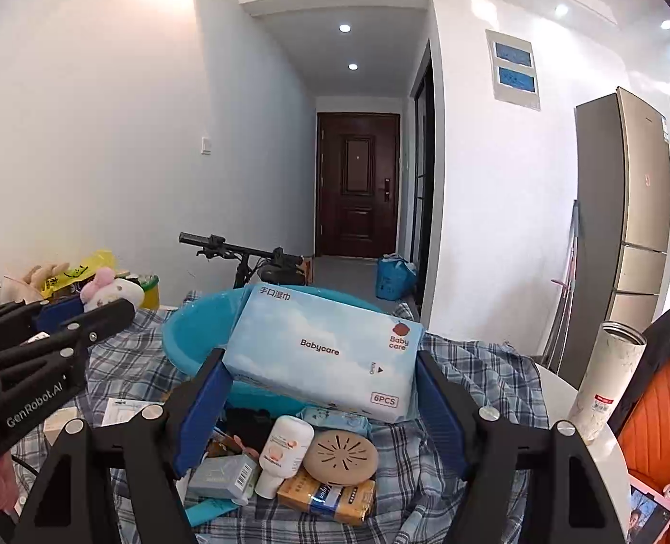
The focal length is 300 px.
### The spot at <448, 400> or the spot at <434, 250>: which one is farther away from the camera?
The spot at <434, 250>

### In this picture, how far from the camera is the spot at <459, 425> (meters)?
About 0.07 m

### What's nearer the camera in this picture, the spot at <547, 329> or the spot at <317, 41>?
The spot at <547, 329>

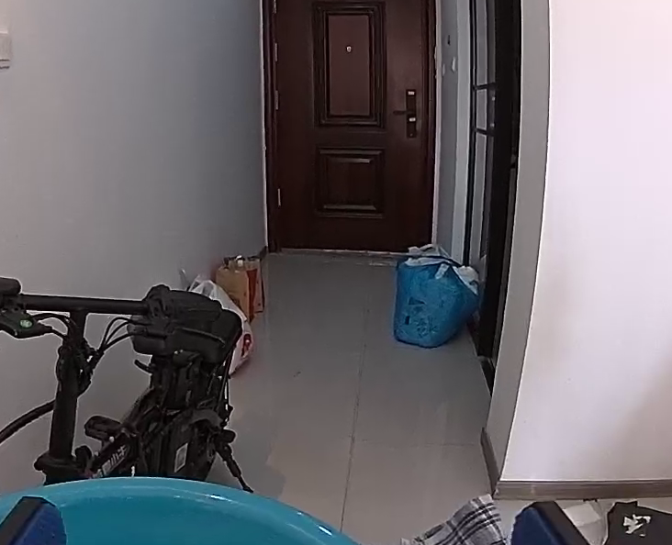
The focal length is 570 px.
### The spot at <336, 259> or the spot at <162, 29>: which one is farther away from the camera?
The spot at <336, 259>

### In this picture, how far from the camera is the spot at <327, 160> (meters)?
About 4.00 m

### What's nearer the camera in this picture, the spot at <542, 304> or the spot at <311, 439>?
The spot at <542, 304>

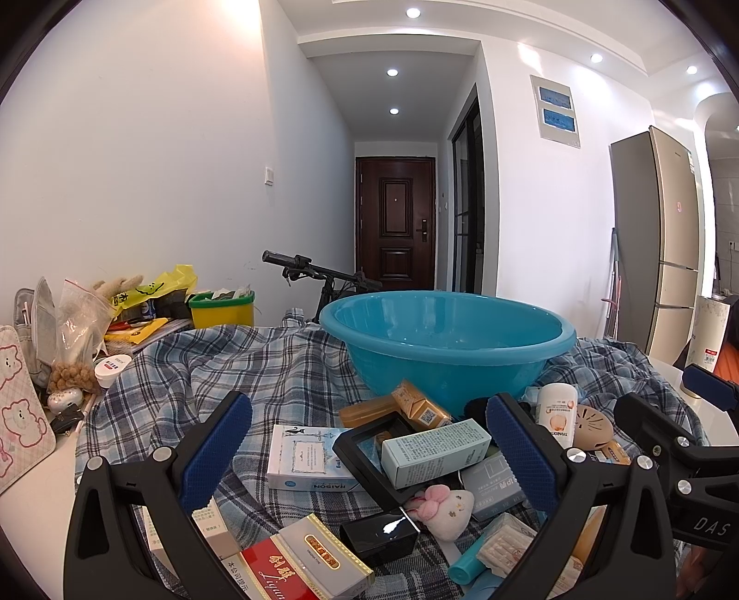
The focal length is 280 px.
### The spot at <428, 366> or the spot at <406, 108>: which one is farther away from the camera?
The spot at <406, 108>

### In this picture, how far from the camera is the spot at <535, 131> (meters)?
About 1.26 m

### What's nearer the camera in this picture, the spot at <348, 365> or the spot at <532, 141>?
The spot at <348, 365>

